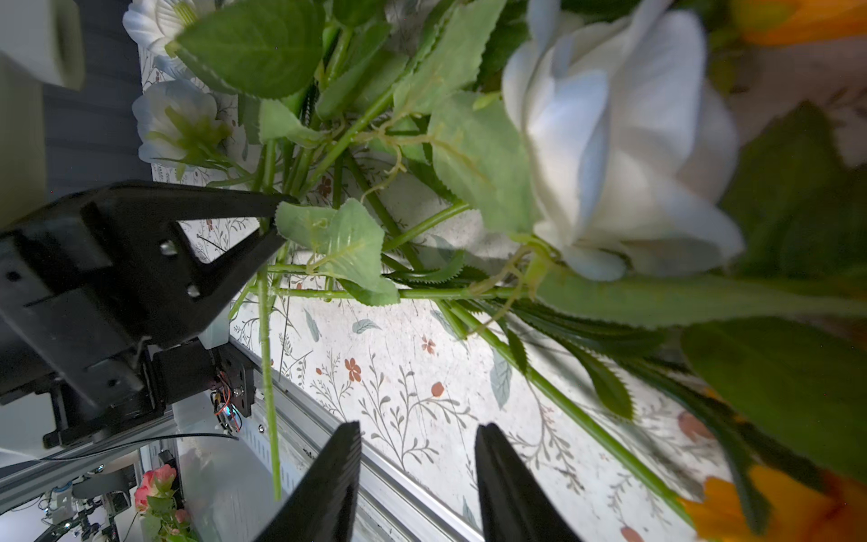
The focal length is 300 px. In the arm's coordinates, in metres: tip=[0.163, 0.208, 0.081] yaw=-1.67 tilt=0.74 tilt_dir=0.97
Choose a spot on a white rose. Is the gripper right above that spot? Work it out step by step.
White rose: at (615, 108)
Where the gripper would land: (509, 361)
Offset right in the picture ~ 0.044 m
Offset up in the picture ~ 0.086 m
Picture right, in the arm's axes = (cos(yaw), sin(yaw)) = (cos(-1.67), sin(-1.67)) = (-0.099, -0.995)
Picture up, in the arm's axes = (-sin(yaw), cos(yaw)) = (0.995, -0.099)
Move = offset right * picture right + offset up * picture up = 0.044 * (-0.099, -0.995) + 0.086 * (0.995, -0.099) = (0.081, -0.052) m
Target = tip + move = (0.163, 0.208) + (0.081, -0.052) = (0.244, 0.156) m
Distance to move = sqrt(0.081**2 + (-0.052)**2) = 0.096 m
Lined up (within 0.02 m)? 0.096 >= 0.02, so no
